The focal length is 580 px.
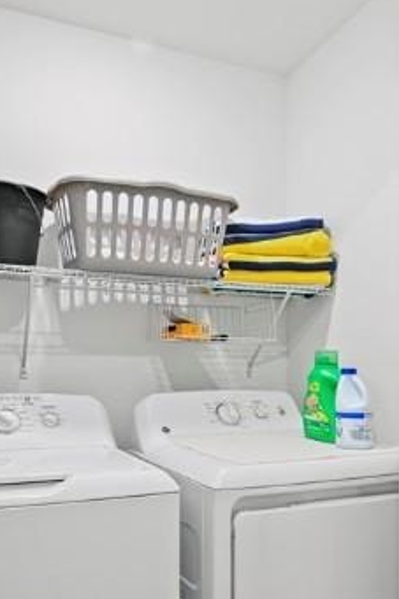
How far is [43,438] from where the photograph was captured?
1.73 m

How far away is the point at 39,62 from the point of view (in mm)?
2198

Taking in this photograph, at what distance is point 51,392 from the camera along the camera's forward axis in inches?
79.3

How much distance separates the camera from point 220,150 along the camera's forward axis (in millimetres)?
2482

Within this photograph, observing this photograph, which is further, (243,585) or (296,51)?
(296,51)

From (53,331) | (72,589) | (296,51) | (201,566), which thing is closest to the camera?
(72,589)

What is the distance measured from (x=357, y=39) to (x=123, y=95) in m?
0.86

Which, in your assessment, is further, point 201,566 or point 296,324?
point 296,324

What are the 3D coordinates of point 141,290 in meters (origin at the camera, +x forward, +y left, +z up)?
(2.13, 0.21, 0.02)

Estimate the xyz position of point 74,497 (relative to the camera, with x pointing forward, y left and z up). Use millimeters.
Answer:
(1190, 267, -428)

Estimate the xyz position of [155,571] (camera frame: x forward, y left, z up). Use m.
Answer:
(1.24, 0.10, -0.62)

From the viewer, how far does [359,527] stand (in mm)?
1503

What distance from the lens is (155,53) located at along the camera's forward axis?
7.85 feet

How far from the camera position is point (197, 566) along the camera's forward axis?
54.8 inches

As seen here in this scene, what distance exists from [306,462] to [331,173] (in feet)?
4.10

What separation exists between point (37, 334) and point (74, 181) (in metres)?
0.58

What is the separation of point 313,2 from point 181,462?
1.66m

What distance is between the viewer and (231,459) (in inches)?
58.7

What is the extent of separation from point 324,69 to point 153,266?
1.14 m

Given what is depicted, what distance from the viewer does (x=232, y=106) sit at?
2535mm

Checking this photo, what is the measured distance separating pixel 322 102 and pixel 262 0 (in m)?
0.44

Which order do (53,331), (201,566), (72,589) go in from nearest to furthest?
1. (72,589)
2. (201,566)
3. (53,331)

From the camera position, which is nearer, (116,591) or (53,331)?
(116,591)
